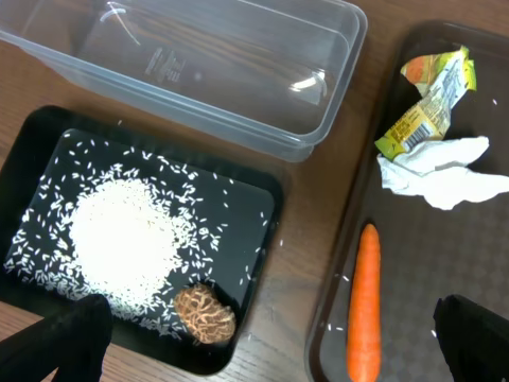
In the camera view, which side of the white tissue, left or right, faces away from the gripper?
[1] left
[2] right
[2] right

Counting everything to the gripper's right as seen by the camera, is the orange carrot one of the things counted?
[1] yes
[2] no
[1] yes

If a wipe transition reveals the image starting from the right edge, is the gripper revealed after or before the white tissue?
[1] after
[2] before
[1] after

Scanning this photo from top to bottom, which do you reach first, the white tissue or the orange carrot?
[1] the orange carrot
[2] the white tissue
[2] the white tissue

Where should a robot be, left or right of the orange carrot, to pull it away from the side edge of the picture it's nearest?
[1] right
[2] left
[2] left

